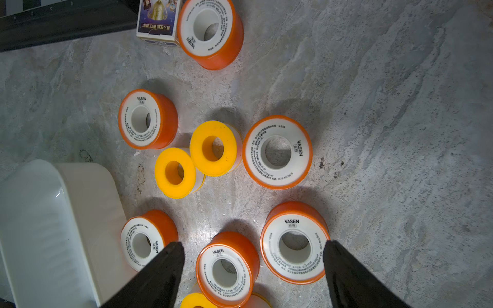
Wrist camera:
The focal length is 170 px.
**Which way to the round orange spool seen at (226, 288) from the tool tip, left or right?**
left

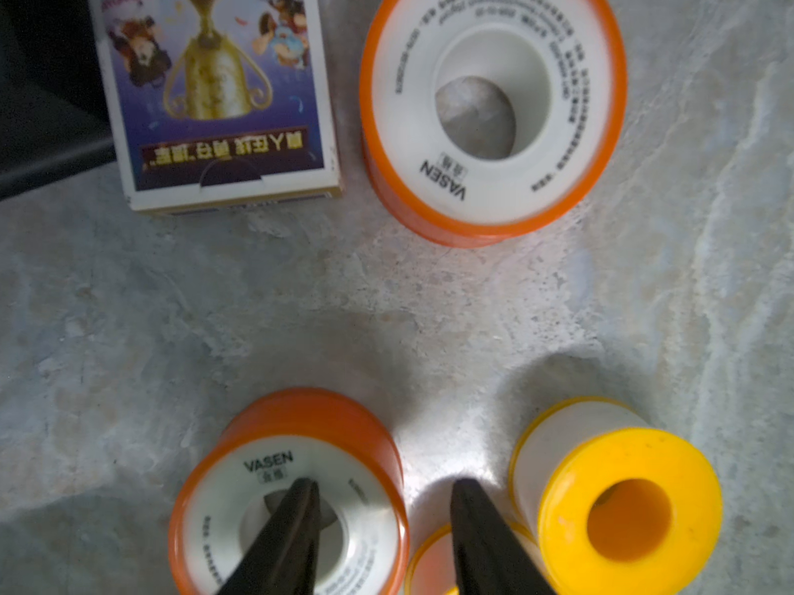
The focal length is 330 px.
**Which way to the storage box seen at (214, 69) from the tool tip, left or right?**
left

